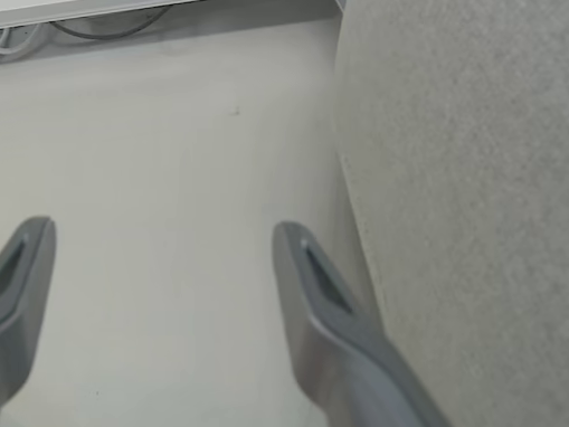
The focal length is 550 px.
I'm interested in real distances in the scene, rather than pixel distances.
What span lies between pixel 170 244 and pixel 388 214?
237 mm

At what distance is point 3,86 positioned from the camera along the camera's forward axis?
22.71 inches

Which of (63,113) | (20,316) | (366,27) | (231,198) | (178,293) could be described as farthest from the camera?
(63,113)

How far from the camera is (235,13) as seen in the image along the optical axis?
66.7 centimetres

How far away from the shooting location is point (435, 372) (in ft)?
0.760

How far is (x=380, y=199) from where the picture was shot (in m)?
0.287

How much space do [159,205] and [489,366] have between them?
35.1cm

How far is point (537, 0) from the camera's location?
6.77 inches

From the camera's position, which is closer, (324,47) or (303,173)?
(303,173)

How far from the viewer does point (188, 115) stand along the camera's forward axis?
1.831ft

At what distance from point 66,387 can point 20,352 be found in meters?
0.345

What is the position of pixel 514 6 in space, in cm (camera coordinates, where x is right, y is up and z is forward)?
(6.8, 6.2, 18.0)

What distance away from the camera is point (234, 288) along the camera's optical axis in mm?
442

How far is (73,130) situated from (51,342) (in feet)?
0.776

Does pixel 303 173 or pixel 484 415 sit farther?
pixel 303 173

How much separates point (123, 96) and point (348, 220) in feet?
0.899

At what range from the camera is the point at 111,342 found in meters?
0.406

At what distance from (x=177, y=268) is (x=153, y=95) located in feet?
0.723

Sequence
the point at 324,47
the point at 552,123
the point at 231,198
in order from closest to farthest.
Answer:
the point at 552,123 → the point at 231,198 → the point at 324,47

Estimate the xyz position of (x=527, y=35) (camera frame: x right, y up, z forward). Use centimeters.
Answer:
(6.9, 5.2, 17.4)

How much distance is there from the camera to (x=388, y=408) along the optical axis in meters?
0.070

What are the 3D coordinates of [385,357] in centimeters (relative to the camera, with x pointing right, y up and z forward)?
(1.3, -1.9, 7.7)

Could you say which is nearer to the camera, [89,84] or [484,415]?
[484,415]
